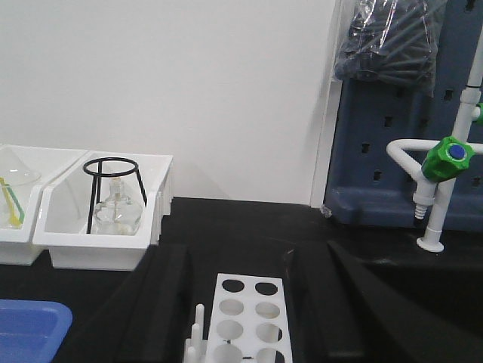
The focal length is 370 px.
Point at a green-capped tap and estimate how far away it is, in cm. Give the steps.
Position in the image: (447, 160)
Opposite edges: (434, 147), (458, 174)
Apparent span = sqrt((458 - 434)^2 + (174 - 147)^2) = 36 px
Physical span: about 3.8 cm
Depth = focal length * physical span / apparent span = 370 * 3.8 / 36 = 39.1 cm
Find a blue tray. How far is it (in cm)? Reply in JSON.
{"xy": [34, 327], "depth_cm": 41.8}
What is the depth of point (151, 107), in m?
0.735
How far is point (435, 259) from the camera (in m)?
0.637
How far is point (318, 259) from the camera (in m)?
0.106
